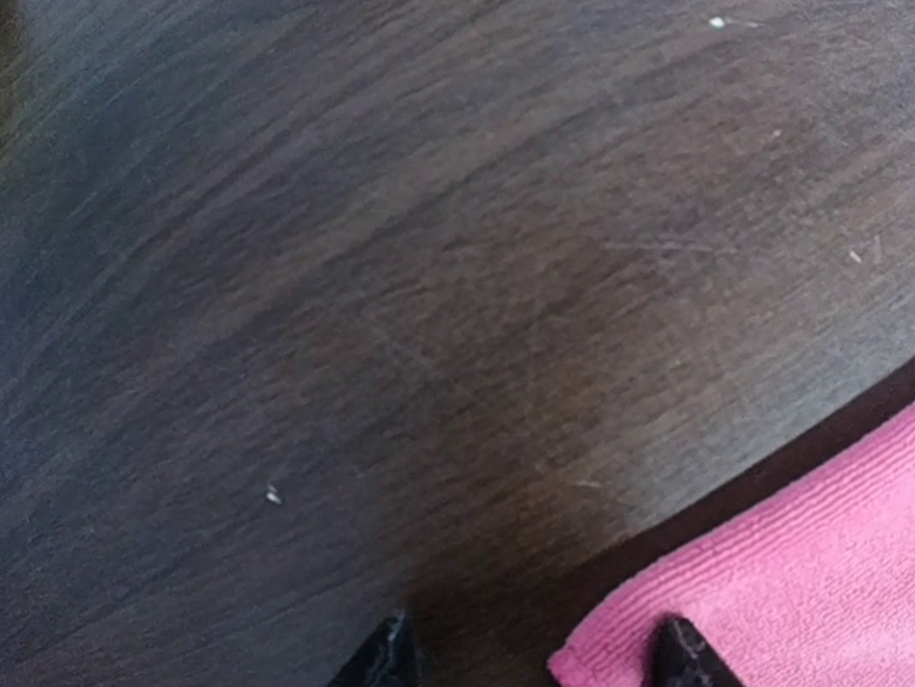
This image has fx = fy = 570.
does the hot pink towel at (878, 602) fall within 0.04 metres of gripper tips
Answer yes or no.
no

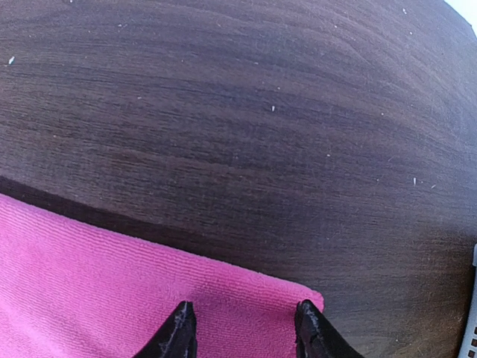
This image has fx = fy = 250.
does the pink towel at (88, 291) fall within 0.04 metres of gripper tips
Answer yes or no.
no

